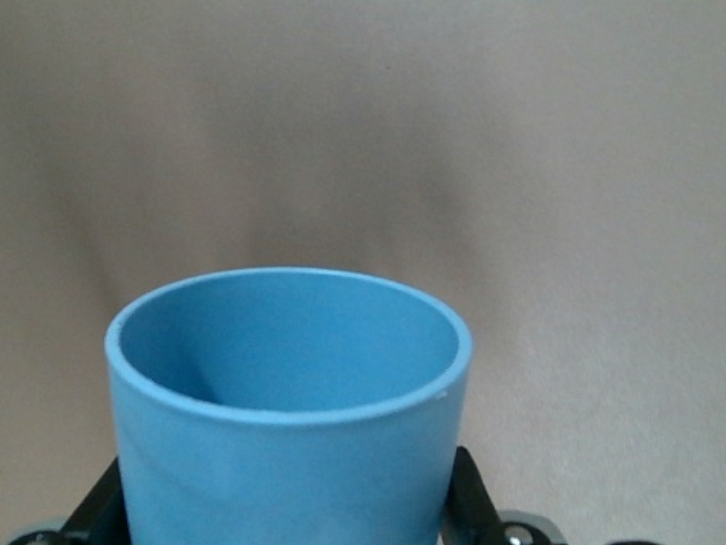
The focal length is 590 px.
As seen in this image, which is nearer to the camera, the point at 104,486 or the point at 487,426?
the point at 104,486

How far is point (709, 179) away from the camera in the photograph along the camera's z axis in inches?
9.51

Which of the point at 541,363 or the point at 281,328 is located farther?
the point at 541,363

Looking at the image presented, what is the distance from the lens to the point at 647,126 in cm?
24.5

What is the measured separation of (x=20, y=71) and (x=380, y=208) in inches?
8.35

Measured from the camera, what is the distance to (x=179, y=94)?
0.287 m

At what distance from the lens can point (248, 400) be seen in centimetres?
17.0

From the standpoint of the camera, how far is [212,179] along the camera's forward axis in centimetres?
28.5

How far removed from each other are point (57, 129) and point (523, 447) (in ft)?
0.915

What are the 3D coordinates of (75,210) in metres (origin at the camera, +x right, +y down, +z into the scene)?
(-0.151, -0.032, 0.302)

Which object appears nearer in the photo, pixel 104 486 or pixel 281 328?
pixel 104 486

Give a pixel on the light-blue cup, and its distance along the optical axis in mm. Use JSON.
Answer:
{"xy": [287, 452], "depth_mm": 98}

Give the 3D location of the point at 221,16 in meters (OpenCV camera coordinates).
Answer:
(-0.069, -0.125, 0.282)

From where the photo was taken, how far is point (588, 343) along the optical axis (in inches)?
9.97

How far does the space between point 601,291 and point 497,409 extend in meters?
0.067

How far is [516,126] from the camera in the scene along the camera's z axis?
0.256m

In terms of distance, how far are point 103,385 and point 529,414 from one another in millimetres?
210

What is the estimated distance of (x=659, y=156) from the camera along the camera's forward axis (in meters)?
0.245
